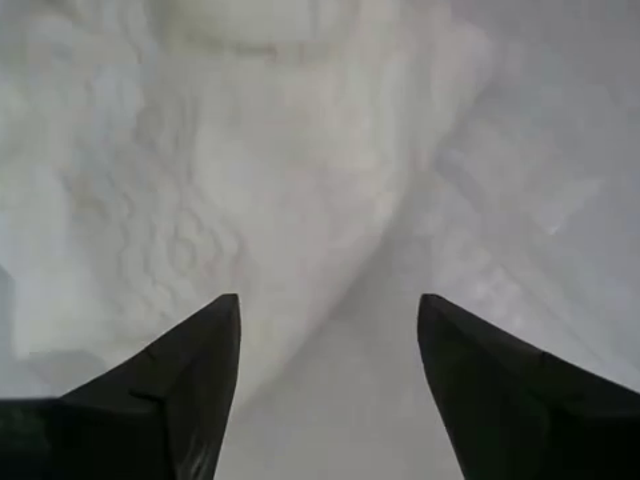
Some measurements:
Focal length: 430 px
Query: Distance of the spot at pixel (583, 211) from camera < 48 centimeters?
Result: yep
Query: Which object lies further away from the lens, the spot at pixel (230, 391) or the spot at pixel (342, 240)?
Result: the spot at pixel (342, 240)
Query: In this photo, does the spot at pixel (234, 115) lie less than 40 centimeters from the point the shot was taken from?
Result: yep
